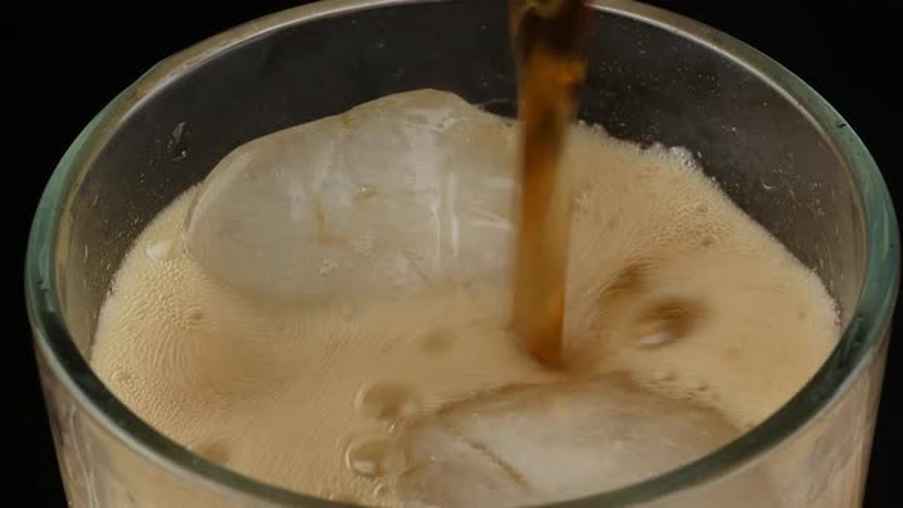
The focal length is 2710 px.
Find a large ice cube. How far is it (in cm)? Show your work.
Location: (360, 201)
Edges: (185, 237), (510, 173)
Size in the image = √((510 - 185)² + (237 - 173)²) = 331 px
Real size ≈ 3.2 cm
Distance from the camera = focal length · real size / size in the image = 2710 · 3.2 / 331 = 26.2 cm
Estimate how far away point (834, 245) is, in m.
0.241
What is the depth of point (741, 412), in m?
0.231
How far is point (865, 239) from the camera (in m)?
0.228
